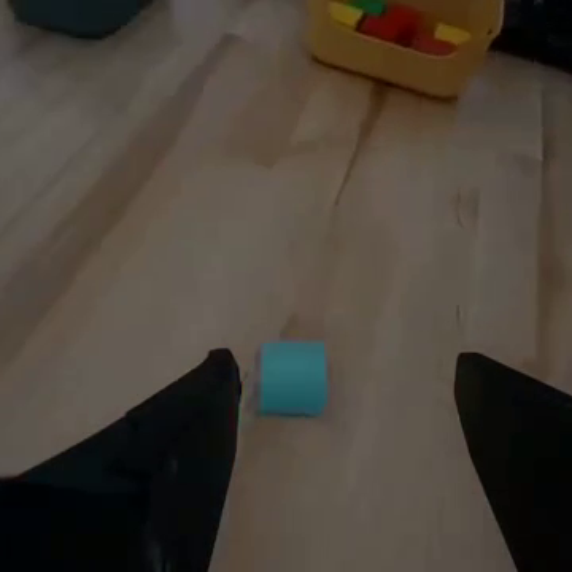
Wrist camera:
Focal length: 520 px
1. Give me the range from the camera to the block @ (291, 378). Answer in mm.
229 mm
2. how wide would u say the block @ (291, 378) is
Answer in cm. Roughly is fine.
3 cm
